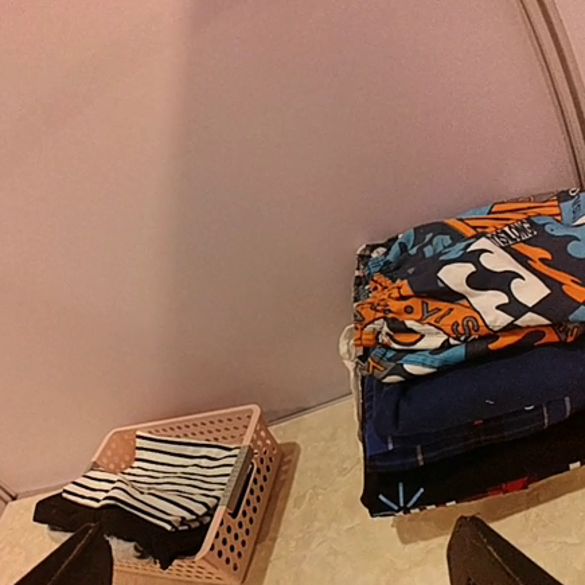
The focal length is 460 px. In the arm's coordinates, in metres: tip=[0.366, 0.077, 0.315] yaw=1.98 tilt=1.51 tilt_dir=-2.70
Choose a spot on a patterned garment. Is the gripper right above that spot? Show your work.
Patterned garment: pixel (517, 273)
Going straight down, the gripper lands: below the picture
Error right in the picture ≈ 0.142 m
Error up in the picture ≈ 0.229 m
Picture right, in the arm's axes = (cos(yaw), sin(yaw)) = (cos(1.98), sin(1.98)) = (-0.398, 0.917)
Picture up, in the arm's axes = (-sin(yaw), cos(yaw)) = (-0.917, -0.398)
Move = error right × picture right + error up × picture up = 0.142 × (-0.398, 0.917) + 0.229 × (-0.917, -0.398) = (-0.267, 0.039) m
New position = tip + move = (0.366, 0.077) + (-0.267, 0.039) = (0.099, 0.116) m
Length of the move = √((-0.267)² + 0.039²) = 0.270 m
Lined up (within 0.02 m)? 0.270 ≥ 0.02, so no
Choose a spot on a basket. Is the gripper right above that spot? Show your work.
Basket: pixel (221, 562)
Going straight down, the gripper lands: below the picture
Error right in the picture ≈ -0.210 m
Error up in the picture ≈ 0.189 m
Picture right, in the arm's axes = (cos(yaw), sin(yaw)) = (cos(1.98), sin(1.98)) = (-0.398, 0.917)
Picture up, in the arm's axes = (-sin(yaw), cos(yaw)) = (-0.917, -0.398)
Move = error right × picture right + error up × picture up = -0.210 × (-0.398, 0.917) + 0.189 × (-0.917, -0.398) = (-0.090, -0.268) m
New position = tip + move = (0.366, 0.077) + (-0.090, -0.268) = (0.276, -0.191) m
Length of the move = √((-0.090)² + (-0.268)²) = 0.283 m
Lined up (within 0.02 m)? 0.283 ≥ 0.02, so no
